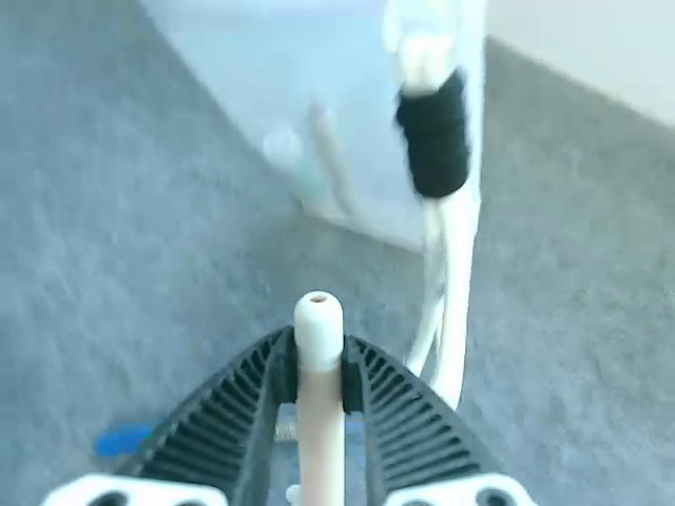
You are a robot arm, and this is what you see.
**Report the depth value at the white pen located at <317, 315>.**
0.115 meters.

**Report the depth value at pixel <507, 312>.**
0.291 meters.

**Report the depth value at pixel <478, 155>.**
0.368 meters.

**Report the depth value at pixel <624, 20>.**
0.382 meters.

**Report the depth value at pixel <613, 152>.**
0.382 meters.

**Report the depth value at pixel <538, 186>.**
0.354 meters.

